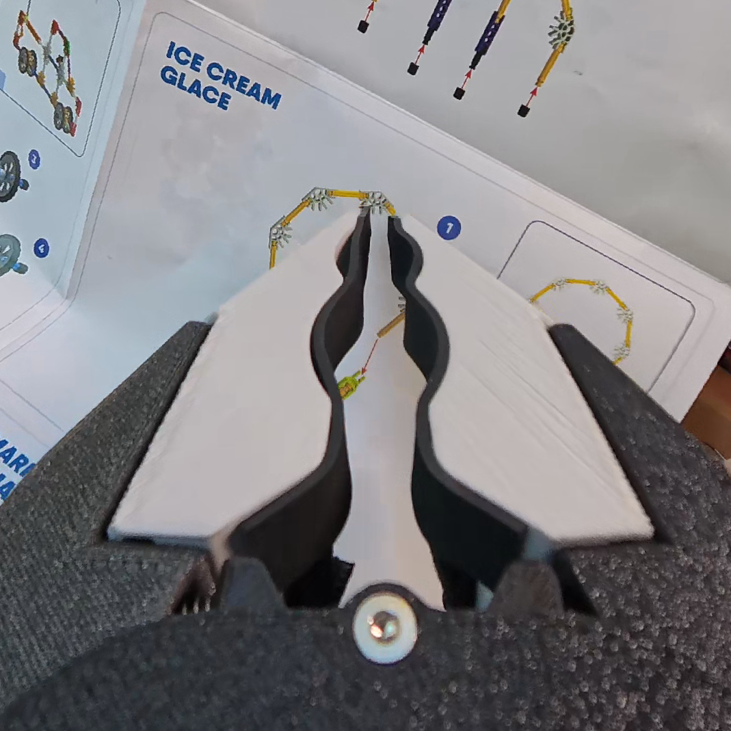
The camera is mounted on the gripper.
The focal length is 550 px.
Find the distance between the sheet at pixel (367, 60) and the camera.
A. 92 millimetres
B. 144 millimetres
B. 144 millimetres
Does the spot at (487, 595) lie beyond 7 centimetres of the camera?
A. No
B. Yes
B. Yes
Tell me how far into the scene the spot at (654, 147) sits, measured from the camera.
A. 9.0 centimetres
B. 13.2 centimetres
B. 13.2 centimetres
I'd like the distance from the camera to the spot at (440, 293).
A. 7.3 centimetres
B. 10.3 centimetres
B. 10.3 centimetres
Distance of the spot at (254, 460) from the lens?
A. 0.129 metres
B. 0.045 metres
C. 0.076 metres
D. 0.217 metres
C. 0.076 metres
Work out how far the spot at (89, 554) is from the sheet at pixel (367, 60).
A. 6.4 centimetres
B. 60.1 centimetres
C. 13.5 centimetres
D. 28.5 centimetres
C. 13.5 centimetres
